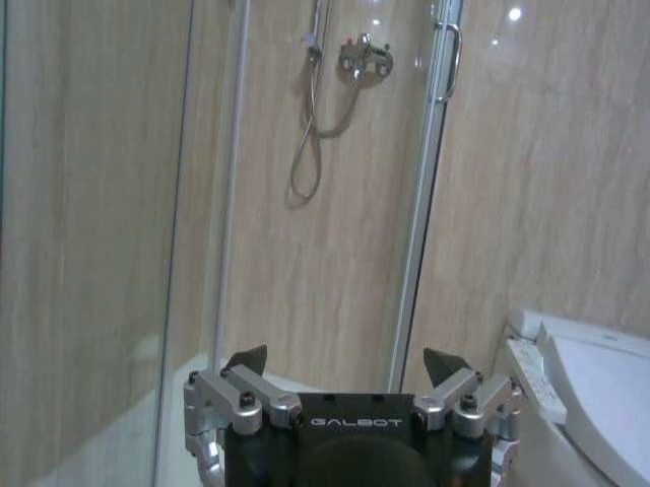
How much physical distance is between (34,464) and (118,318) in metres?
0.265

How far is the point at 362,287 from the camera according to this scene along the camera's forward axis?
1.331m

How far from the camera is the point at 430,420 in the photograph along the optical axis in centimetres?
13.8

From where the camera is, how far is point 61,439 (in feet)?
2.134

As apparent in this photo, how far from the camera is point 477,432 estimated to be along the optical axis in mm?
137

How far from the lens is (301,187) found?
1.347m

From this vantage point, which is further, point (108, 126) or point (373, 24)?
point (373, 24)

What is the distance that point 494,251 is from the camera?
1.267 metres

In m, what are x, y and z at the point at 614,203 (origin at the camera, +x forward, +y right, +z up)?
(1.199, 1.025, 0.116)

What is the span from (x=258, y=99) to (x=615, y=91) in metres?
1.321

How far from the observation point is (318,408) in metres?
0.144

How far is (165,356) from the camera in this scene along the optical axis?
2.006ft

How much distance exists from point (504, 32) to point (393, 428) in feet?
4.605

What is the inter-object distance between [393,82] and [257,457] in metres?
1.296

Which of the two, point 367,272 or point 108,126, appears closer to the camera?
point 108,126

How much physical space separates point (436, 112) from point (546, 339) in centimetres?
62.0

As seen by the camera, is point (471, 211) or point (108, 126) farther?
point (471, 211)

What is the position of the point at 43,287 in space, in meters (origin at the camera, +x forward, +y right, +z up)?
(0.638, -0.560, -0.060)

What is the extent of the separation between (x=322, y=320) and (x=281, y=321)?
0.173 meters

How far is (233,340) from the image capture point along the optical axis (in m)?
1.420

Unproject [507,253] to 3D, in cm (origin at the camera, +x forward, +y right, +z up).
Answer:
(126.0, 66.8, -1.9)
